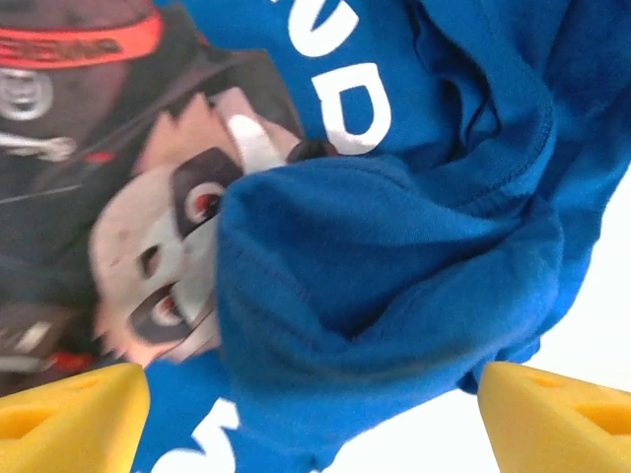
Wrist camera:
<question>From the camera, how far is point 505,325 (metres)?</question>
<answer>0.104 metres</answer>
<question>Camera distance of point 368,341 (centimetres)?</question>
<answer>9.9 centimetres</answer>
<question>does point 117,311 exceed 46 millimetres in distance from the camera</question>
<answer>Yes</answer>
